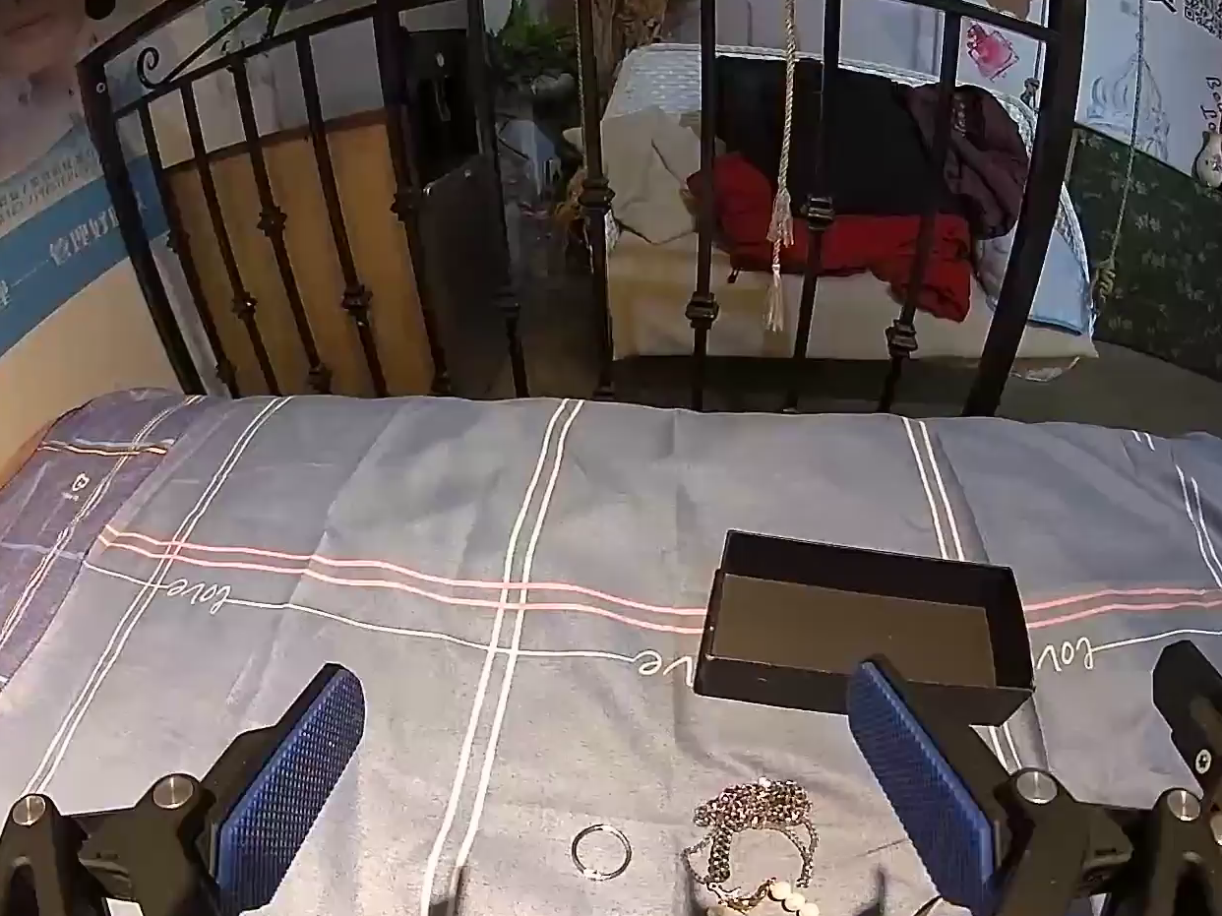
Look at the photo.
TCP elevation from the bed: 19 cm
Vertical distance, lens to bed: 31 cm
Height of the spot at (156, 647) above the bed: 0 cm
